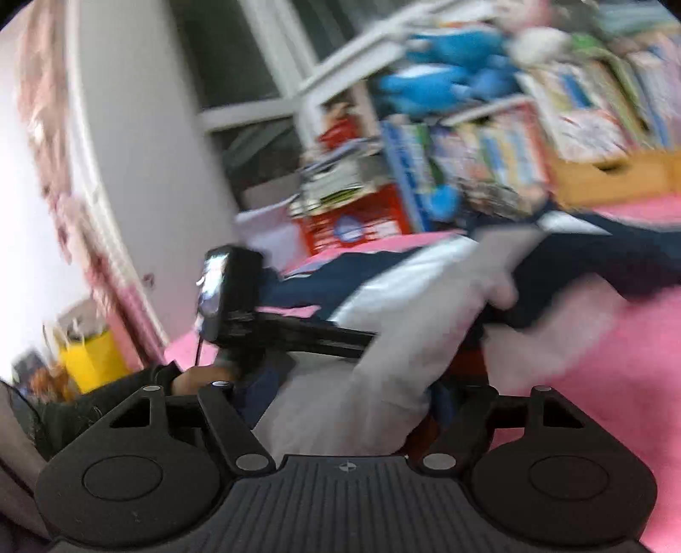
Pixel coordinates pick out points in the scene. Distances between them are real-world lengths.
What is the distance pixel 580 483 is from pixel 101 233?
0.908m

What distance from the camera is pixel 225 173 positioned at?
837mm

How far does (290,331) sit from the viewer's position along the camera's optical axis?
0.240m

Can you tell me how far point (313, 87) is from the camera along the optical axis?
94.2 cm

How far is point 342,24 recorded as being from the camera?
0.824m

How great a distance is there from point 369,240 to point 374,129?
0.939ft

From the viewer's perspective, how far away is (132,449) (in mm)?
52

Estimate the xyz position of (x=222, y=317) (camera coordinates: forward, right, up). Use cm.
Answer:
(21.7, -9.0, -1.7)

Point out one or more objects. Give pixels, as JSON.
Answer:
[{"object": "yellow bag", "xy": [90, 357]}]

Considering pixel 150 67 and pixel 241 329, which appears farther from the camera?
pixel 150 67

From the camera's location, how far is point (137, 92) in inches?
24.06

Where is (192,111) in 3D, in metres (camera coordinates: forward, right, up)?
(0.721, -0.440, 0.518)

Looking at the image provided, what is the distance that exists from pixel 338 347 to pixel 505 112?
23.04 inches

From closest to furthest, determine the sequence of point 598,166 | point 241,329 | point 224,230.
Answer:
1. point 241,329
2. point 598,166
3. point 224,230

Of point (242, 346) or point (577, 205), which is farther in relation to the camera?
point (577, 205)

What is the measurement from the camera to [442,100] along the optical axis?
578 mm

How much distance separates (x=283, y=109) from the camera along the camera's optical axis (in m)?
0.941

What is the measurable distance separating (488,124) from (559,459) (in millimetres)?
682
